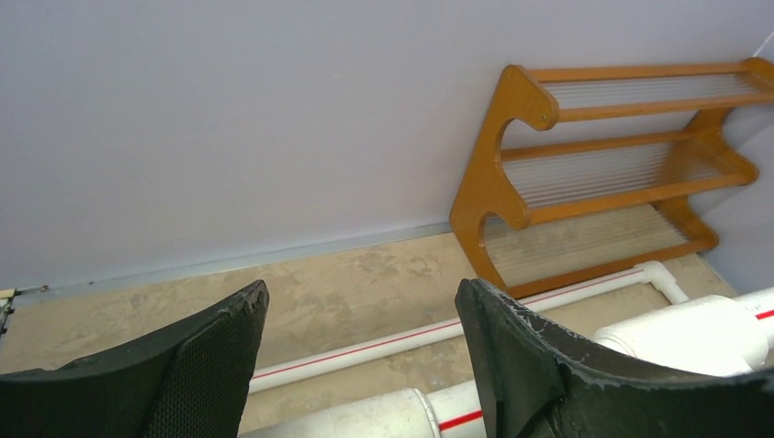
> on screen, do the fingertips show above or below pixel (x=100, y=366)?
above
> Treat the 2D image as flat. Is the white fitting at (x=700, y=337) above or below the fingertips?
below
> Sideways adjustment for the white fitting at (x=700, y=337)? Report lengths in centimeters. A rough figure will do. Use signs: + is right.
13
